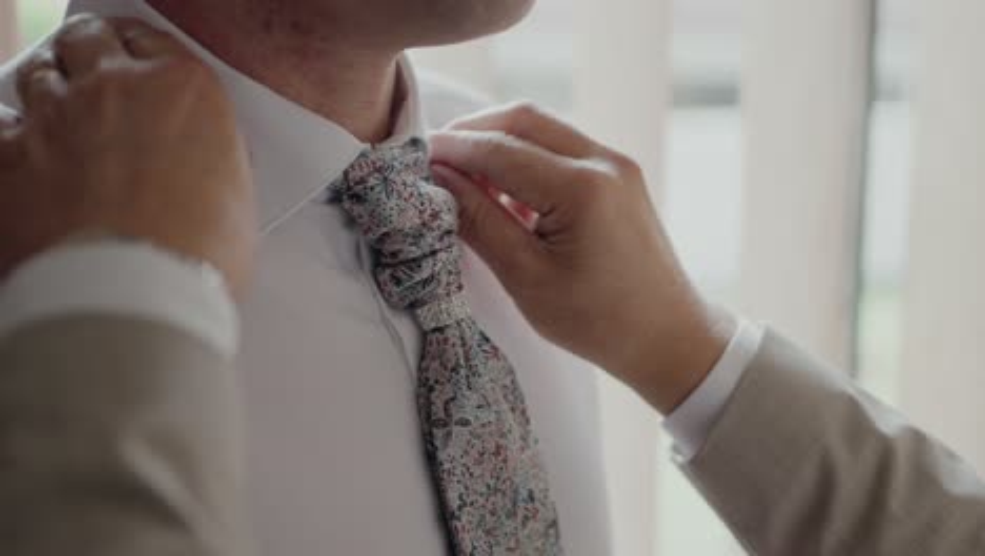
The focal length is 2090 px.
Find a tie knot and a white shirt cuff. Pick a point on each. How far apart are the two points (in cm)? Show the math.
Tie knot: at (405, 224), depth ≈ 88.5 cm
White shirt cuff: at (712, 394), depth ≈ 98.4 cm
Gap in the image plane ≈ 16.1 cm
Depth gap = 98.4 - 88.5 = 9.9 cm
Total distance = √(gap in the image plane² + depth gap²) = √(16.1² + 9.9²) = 18.9 cm
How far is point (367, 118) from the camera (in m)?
0.92
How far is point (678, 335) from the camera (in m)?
0.98
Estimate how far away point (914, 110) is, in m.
1.21
